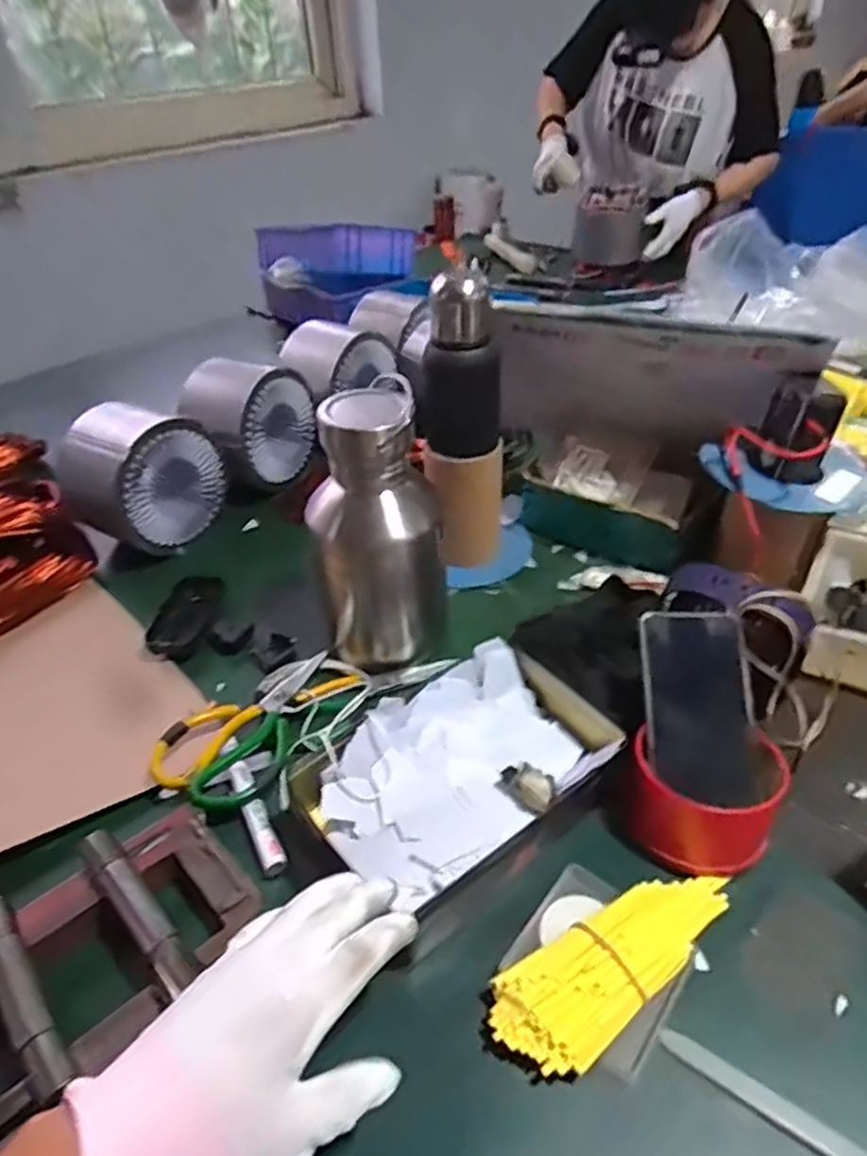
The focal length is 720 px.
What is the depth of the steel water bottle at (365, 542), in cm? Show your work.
Edge pixels: (343, 391), (405, 666)
Real size parallel to the image plane ≈ 24.9 cm
Size in the image = √((405 − 343)² + (666 − 391)²) = 282 px
Distance from the camera = focal length × real size / size in the image = 720 × 24.9 / 282 = 63.6 cm
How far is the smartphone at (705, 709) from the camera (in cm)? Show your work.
Edge pixels: (700, 612), (712, 806)
Real size parallel to the image plane ≈ 14.5 cm
Size in the image = √((712 − 700)² + (806 − 612)²) = 194 px
Distance from the camera = focal length × real size / size in the image = 720 × 14.5 / 194 = 53.8 cm
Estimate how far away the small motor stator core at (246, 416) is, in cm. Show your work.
Edge pixels: (200, 364), (303, 469)
Real size parallel to the image plane ≈ 19.0 cm
Size in the image = √((303 − 200)² + (469 − 364)²) = 147 px
Distance from the camera = focal length × real size / size in the image = 720 × 19.0 / 147 = 93.1 cm
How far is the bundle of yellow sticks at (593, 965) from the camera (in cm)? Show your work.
Edge pixels: (726, 878), (540, 1074)
Real size parallel to the image plane ≈ 16.8 cm
Size in the image = √((726 − 540)² + (1074 − 878)²) = 270 px
Distance from the camera = focal length × real size / size in the image = 720 × 16.8 / 270 = 44.8 cm
